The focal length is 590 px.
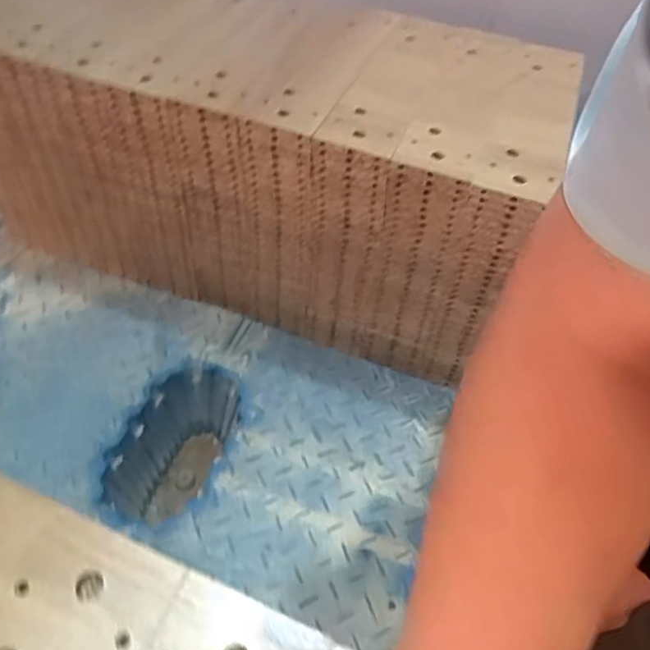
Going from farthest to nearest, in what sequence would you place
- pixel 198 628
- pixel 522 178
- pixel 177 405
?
pixel 177 405 → pixel 522 178 → pixel 198 628

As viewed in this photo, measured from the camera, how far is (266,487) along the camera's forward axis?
29.80 inches

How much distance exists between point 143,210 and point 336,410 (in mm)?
385

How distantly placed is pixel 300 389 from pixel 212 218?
26.9 centimetres

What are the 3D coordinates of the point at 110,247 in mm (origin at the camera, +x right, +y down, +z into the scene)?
(-323, -118, 880)

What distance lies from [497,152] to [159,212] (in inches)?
17.70

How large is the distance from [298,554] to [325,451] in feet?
0.43

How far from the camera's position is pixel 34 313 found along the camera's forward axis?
0.89 metres

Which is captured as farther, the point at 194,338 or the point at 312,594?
the point at 194,338

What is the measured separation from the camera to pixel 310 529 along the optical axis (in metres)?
0.73

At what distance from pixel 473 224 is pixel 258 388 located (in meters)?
0.39

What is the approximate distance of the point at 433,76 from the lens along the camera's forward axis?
0.74m

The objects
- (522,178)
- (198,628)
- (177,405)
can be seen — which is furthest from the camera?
(177,405)

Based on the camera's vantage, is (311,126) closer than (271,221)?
Yes

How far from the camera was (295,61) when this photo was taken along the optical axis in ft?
2.42

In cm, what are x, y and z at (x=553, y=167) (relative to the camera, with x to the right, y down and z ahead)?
(24.6, -17.0, 61.6)

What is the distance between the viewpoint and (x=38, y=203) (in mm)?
847

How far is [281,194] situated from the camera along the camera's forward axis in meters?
0.70

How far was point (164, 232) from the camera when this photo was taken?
2.707 feet

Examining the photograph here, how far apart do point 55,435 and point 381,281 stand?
0.47m

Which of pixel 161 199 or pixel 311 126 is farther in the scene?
pixel 161 199

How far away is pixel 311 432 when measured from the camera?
806mm

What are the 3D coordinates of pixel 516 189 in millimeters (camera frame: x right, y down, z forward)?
(196, -140, 589)
